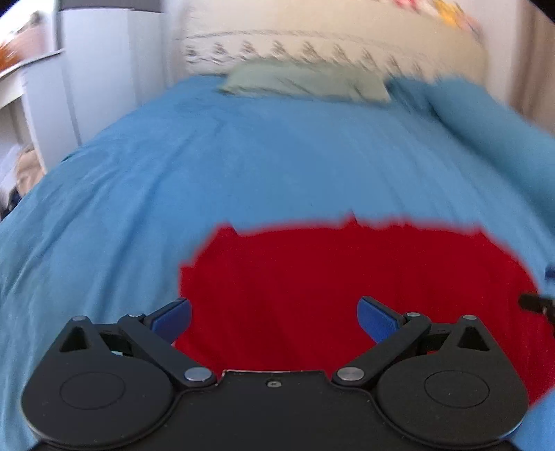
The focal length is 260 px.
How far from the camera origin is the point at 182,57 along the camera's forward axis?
3.555ft

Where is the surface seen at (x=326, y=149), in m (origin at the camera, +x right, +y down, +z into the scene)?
(0.094, -0.186, 0.489)

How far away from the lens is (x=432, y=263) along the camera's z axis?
0.278 metres

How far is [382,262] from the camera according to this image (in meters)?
0.276

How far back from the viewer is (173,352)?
0.070m

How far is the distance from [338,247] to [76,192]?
1.392 ft

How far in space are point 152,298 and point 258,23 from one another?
1.388 metres

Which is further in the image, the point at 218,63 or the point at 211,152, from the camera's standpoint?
the point at 218,63

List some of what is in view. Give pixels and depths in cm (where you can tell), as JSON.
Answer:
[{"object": "blue bed cover", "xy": [242, 166], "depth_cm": 41.6}, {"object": "shelf", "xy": [17, 80]}, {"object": "red garment", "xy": [347, 273], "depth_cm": 26.2}]

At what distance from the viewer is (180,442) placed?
0.038 metres

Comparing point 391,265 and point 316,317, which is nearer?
point 316,317

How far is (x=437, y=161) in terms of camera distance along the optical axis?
1.690 ft

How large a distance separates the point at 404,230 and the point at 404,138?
0.415 meters

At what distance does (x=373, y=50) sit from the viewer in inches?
40.20

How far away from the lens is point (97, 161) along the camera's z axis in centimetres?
40.7

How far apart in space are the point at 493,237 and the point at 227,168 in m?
0.475

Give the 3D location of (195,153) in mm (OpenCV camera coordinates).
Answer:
(-159, -167, 446)

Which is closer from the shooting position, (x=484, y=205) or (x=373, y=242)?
(x=373, y=242)
